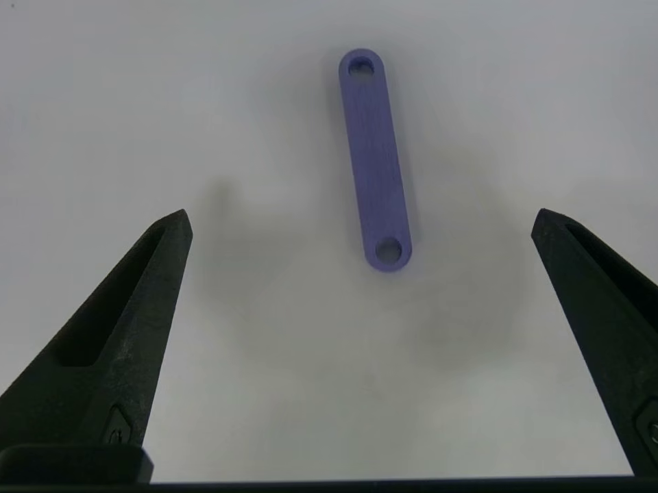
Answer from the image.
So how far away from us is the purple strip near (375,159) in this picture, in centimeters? 16.8 cm.
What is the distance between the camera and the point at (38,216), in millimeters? Roughly 184 mm from the viewpoint.
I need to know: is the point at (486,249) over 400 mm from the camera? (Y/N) N.
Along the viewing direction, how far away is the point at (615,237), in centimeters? Around 17.0 cm.
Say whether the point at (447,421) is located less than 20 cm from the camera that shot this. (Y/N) Y.
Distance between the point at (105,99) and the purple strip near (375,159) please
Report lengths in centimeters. Best guess: 11.8 cm.
